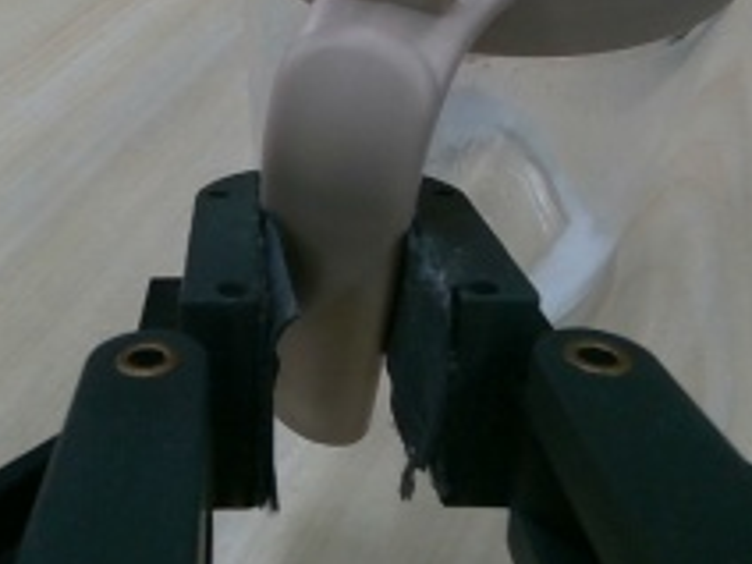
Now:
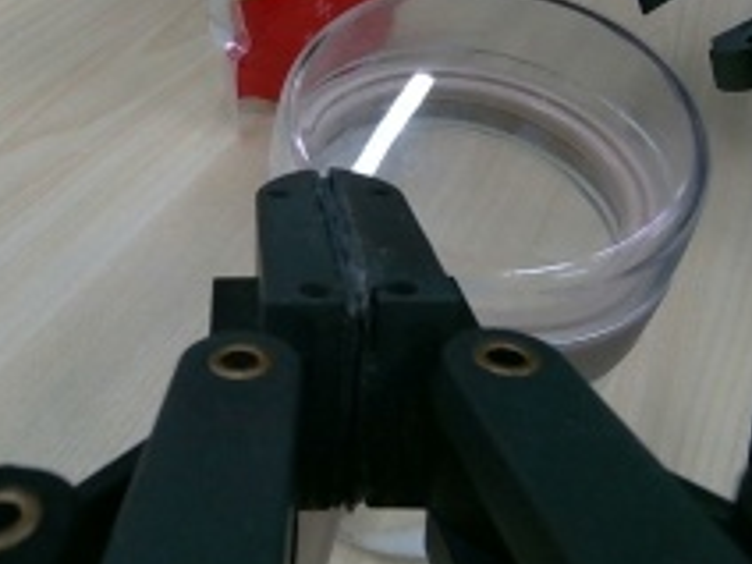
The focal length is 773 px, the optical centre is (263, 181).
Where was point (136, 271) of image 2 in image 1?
[233, 78]
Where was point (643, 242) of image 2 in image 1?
moved
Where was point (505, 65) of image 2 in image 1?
out of view
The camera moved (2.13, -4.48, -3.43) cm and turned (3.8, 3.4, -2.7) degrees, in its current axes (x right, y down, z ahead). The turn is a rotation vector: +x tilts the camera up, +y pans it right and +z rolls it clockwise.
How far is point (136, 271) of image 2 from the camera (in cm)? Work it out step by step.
Same point in image 1: (233, 78)
Lens distortion: small
Corrected for the turn = (233, 78) rotated by (-3.8, -3.4, 2.7) degrees = (191, 127)
Parallax in y = 127 − 271 = -144 px
Pixels from centre = 127 − 181 = -54 px
Depth = (focal length × move down − pixels from centre × move ahead) / parallax = (773 × (-4.48) − (-54) × (-3.43)) / (-144) = (-3463.04 − 185.22) / (-144) = -3648.26 / (-144) = 25.3 cm
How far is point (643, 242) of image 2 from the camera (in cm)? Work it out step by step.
Same point in image 1: it moved, so can't triangulate
Depth by eye ≈ 11.6 cm
